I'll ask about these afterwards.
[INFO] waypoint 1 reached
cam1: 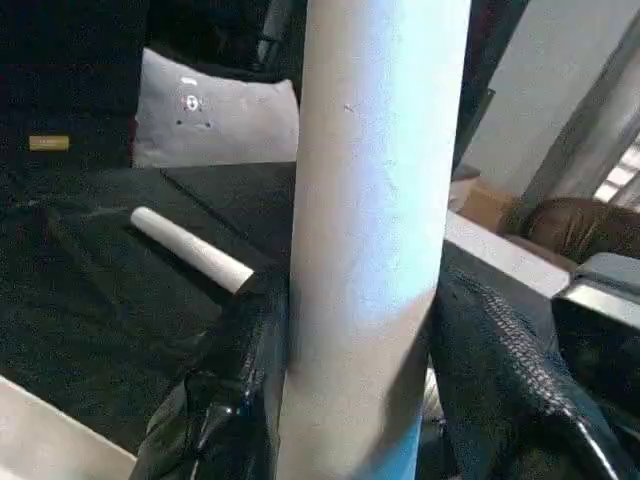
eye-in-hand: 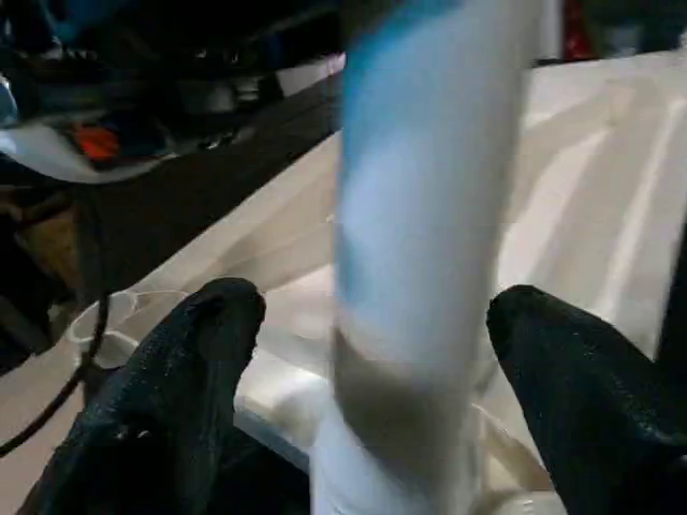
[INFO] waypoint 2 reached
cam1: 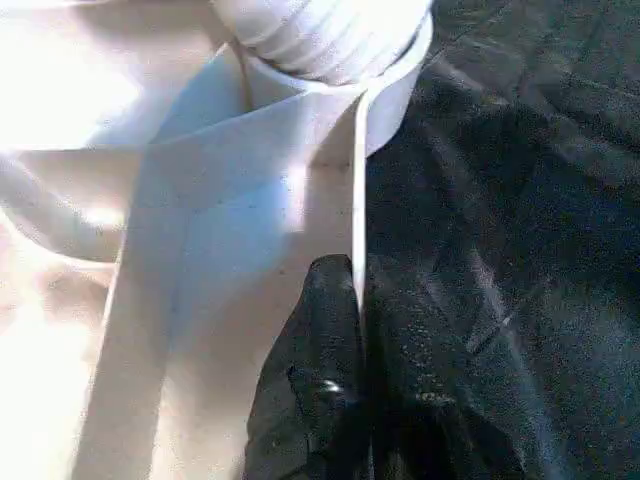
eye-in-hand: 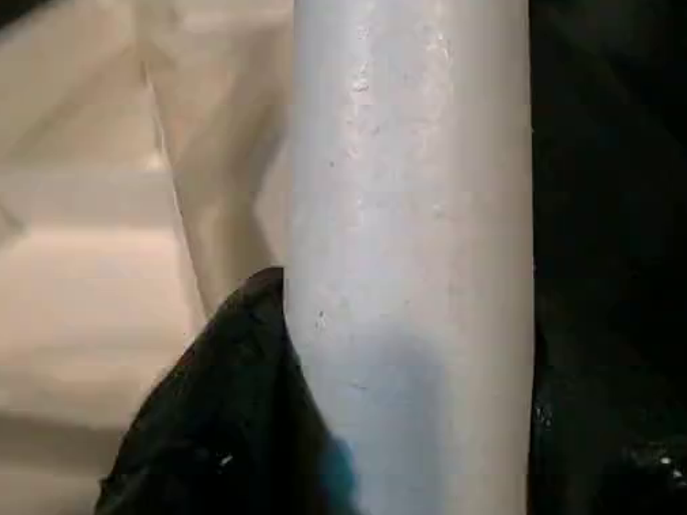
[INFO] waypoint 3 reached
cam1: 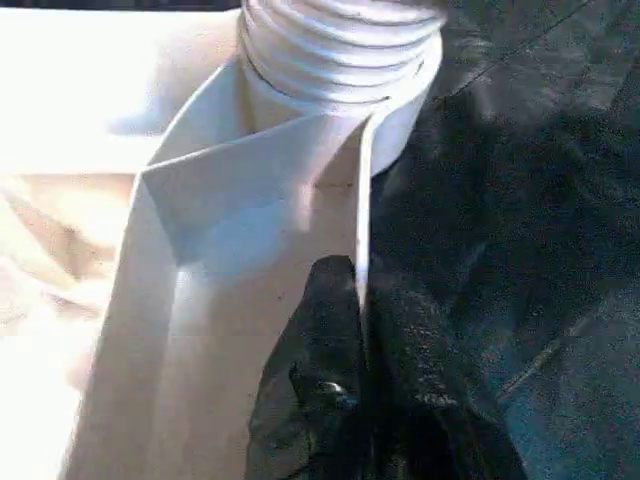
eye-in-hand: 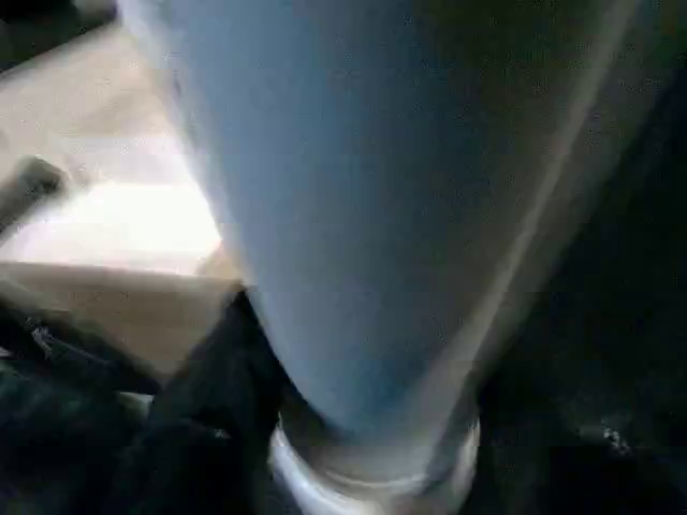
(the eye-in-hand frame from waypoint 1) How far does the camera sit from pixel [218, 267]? 35.1 centimeters.
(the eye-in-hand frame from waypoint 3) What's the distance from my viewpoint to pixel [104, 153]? 27.7 centimeters.
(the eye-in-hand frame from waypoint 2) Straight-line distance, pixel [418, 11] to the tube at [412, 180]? 2.5 centimeters.
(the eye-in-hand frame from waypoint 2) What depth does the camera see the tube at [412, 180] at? 7.5 centimeters.
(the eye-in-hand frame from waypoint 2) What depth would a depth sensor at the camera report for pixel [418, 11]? 7.6 centimeters.
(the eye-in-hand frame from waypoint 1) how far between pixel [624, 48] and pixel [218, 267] 61.4 centimeters.
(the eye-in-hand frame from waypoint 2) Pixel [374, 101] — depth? 7.7 centimeters.
